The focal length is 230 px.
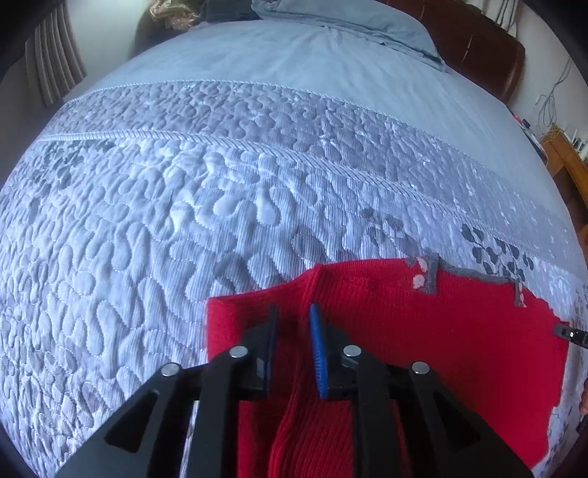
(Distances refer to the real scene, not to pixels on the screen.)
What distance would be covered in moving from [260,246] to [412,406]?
5.25 inches

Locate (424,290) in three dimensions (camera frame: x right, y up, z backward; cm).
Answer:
(10.7, -3.3, -16.0)

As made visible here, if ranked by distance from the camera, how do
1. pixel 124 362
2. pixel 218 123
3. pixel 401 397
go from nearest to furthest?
pixel 401 397 → pixel 124 362 → pixel 218 123

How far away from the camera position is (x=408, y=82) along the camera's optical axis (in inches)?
15.14

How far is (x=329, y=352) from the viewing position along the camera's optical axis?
0.262ft

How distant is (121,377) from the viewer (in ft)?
0.318

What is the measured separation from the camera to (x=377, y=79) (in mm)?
352

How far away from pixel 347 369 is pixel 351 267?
94 mm

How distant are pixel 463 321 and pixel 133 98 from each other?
0.512 meters

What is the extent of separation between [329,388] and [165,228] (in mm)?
149

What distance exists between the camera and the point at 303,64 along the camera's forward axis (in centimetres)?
33.5

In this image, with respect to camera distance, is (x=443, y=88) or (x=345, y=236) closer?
(x=345, y=236)

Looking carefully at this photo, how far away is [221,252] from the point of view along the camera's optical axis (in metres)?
0.149

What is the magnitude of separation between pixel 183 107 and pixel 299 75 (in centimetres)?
20.7

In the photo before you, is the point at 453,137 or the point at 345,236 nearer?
the point at 345,236

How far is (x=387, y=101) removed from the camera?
0.309 metres

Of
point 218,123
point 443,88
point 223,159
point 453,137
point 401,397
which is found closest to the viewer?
point 401,397

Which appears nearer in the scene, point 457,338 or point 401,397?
point 401,397

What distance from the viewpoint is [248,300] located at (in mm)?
127

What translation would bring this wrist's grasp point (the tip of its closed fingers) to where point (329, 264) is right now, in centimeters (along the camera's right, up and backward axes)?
(2.5, 2.4, -2.6)

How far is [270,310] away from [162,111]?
281 millimetres

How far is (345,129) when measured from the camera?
9.53 inches

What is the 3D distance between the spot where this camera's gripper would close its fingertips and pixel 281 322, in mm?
11

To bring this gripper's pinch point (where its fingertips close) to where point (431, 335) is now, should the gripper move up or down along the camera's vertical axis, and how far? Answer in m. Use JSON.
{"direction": "down", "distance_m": 0.030}

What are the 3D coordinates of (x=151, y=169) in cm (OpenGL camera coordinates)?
(-13.2, 7.5, -17.0)

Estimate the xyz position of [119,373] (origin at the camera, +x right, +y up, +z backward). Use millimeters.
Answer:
(-114, -81, -98)

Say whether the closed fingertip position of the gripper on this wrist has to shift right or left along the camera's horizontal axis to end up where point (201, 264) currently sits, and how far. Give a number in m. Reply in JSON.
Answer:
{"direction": "left", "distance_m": 0.062}
